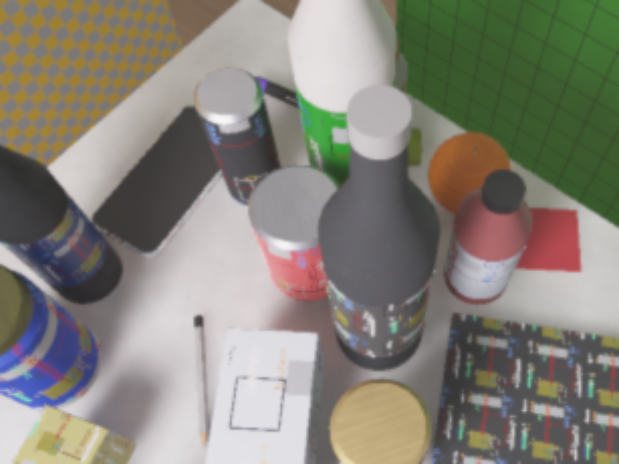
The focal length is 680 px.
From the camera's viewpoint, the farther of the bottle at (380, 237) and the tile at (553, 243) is the tile.
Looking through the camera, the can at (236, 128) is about 540mm away.
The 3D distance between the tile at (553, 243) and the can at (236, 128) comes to 298mm.
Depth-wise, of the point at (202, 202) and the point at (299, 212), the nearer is the point at (299, 212).
